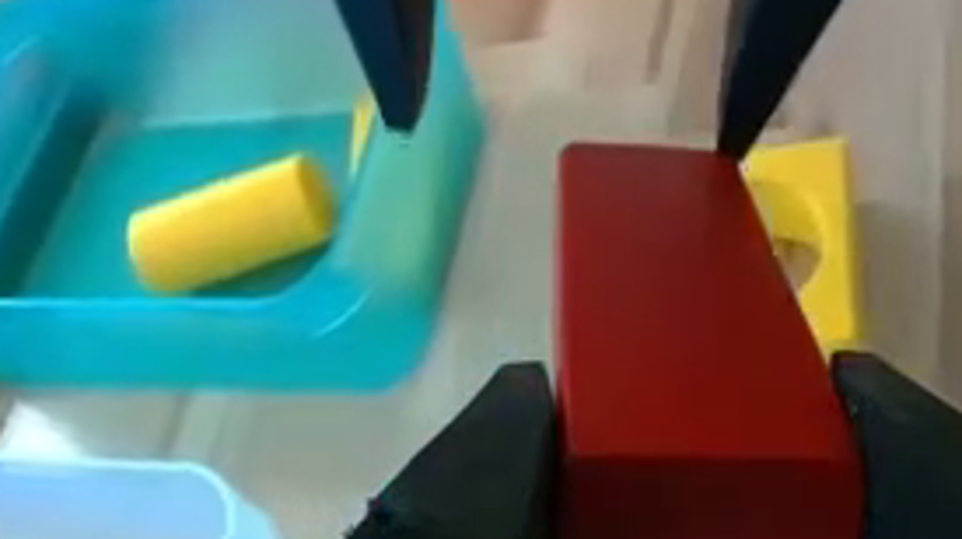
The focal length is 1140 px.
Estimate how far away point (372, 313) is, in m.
0.30
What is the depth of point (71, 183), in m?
0.42
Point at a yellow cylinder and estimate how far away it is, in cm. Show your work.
Position in the image: (239, 225)
Opposite edges: (131, 262), (326, 194)
Size in the image = √((326 - 131)² + (262 - 194)²) = 207 px
Actual size ≈ 6.5 cm
Depth = focal length · actual size / size in the image = 1140 · 6.5 / 207 = 35.8 cm
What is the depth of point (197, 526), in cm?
29.3
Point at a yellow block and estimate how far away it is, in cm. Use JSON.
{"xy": [799, 173], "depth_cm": 29.1}
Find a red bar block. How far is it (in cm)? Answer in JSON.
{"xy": [711, 477], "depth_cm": 9.0}
